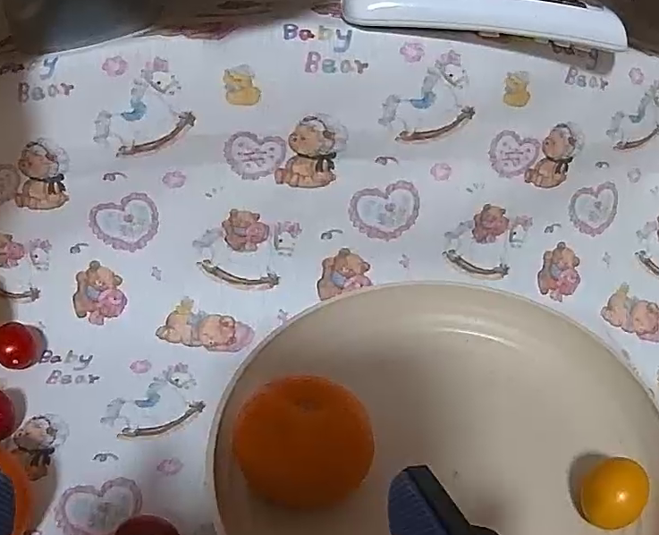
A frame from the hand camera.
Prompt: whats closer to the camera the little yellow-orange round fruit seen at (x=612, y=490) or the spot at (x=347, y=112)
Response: little yellow-orange round fruit seen at (x=612, y=490)

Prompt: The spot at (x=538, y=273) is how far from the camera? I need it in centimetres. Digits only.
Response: 31

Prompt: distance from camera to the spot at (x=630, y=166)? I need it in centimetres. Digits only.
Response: 29

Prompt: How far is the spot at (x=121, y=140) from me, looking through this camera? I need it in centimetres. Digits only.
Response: 24

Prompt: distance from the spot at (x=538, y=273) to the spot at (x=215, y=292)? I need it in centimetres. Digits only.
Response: 19

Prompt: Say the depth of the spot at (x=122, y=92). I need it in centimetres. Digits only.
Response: 23

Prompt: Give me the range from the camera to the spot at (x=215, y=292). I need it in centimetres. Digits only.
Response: 29

